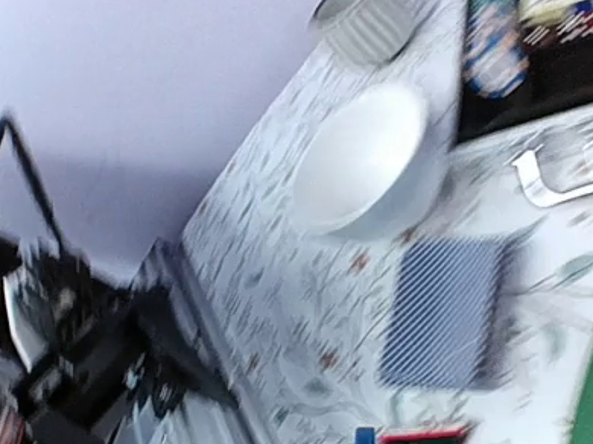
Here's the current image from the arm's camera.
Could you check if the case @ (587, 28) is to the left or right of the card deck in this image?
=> Right
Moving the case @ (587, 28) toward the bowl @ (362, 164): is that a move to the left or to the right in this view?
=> Left
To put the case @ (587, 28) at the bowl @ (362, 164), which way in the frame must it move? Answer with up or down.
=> Down
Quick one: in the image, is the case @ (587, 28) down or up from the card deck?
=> Up
